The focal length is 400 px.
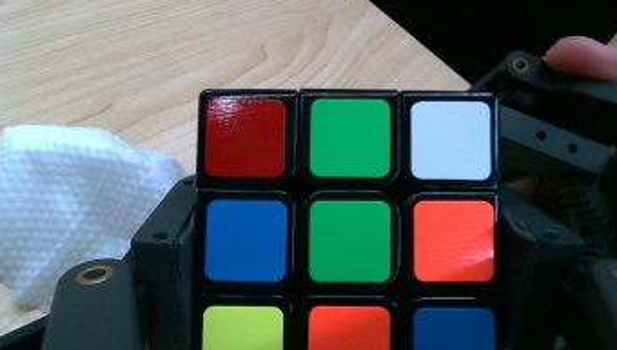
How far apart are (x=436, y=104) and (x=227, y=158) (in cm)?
4.5

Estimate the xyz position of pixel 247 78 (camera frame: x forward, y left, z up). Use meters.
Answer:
(0.277, 0.043, 0.067)

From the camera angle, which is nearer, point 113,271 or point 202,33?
point 113,271

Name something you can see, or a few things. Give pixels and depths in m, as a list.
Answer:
- white wipe [46, 207]: 0.149 m

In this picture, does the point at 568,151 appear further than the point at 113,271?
Yes

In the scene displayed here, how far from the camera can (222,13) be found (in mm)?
310

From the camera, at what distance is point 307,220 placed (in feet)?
0.265

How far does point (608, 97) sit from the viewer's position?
12.5 cm

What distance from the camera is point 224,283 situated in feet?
0.261

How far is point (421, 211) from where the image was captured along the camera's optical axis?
0.081 metres

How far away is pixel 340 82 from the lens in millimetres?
325

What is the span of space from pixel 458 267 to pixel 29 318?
0.150m

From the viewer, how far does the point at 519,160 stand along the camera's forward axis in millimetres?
132

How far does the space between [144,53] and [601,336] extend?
0.850ft

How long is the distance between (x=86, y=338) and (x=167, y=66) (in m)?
0.224

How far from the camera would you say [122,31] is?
0.820 ft

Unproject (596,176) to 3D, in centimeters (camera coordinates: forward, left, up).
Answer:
(12.5, -8.9, -0.1)

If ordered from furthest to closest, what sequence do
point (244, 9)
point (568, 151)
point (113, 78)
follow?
1. point (244, 9)
2. point (113, 78)
3. point (568, 151)
